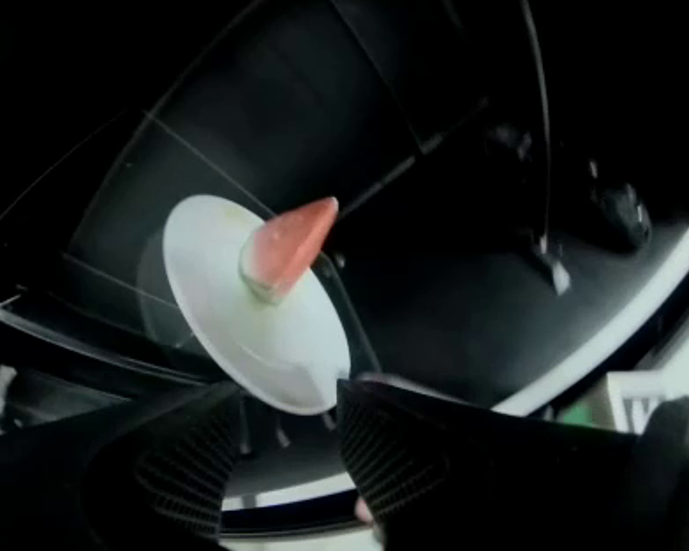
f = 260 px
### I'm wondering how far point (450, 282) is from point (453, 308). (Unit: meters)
0.03 meters

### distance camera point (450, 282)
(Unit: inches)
11 inches

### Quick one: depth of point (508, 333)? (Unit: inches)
9 inches

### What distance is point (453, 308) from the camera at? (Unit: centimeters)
27 centimeters

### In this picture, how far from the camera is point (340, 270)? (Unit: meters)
0.38 meters

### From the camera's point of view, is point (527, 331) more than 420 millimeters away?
no

